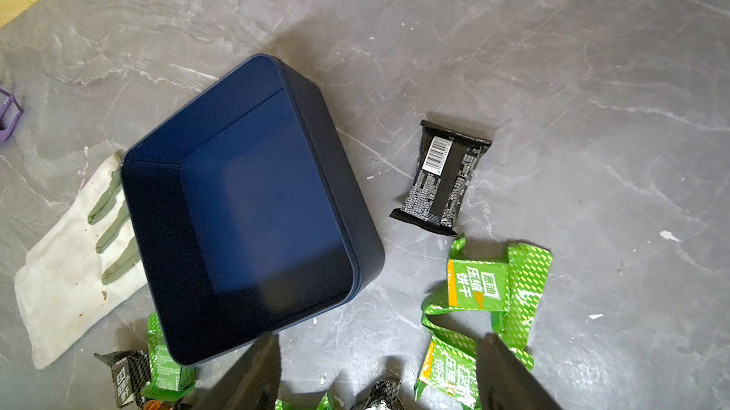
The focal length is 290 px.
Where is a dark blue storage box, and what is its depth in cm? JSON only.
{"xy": [241, 209], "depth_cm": 29.2}
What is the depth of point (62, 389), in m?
0.370
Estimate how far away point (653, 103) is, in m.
0.196
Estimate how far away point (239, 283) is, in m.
0.290
